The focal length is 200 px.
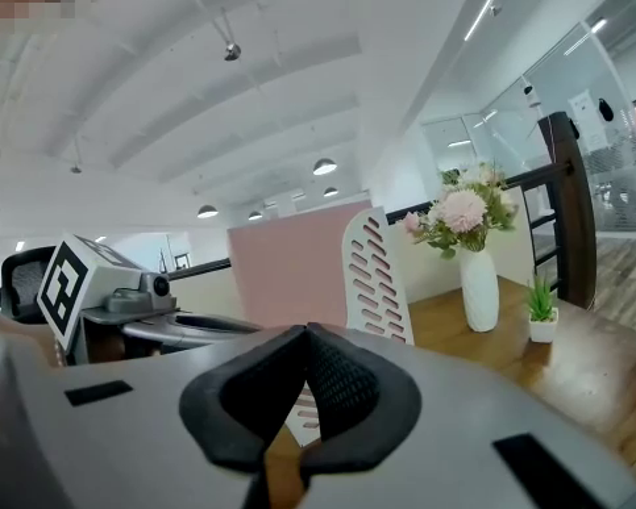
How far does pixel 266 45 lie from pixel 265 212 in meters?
4.655

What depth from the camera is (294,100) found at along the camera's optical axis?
296.2cm

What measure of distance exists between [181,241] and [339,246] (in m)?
6.218

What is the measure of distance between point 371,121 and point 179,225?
542.5 cm

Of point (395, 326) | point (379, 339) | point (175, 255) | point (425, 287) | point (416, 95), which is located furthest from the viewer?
point (175, 255)

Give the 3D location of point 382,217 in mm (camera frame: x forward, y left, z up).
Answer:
(320, -108, 60)

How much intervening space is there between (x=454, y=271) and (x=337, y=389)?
0.632 meters

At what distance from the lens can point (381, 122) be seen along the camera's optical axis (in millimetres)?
2831

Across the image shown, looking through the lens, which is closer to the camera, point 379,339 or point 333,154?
point 379,339

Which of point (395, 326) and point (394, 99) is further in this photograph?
point (394, 99)

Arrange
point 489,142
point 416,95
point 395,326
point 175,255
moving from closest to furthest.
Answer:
1. point 395,326
2. point 416,95
3. point 489,142
4. point 175,255

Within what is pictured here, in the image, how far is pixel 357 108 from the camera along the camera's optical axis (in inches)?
138.00

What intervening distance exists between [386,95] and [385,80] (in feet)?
0.699

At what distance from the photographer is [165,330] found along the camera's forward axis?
105 millimetres

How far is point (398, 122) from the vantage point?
2.287 meters

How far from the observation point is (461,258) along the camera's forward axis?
34.8cm

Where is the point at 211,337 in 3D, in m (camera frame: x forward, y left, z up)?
(0.107, 0.062, -0.051)

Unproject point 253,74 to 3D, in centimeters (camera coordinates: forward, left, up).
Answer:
(216.4, 96.4, 267.6)

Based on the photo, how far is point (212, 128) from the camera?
305.0cm

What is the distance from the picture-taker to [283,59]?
6.684ft

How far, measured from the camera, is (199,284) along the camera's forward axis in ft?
2.340

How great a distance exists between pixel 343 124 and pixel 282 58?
223.4cm
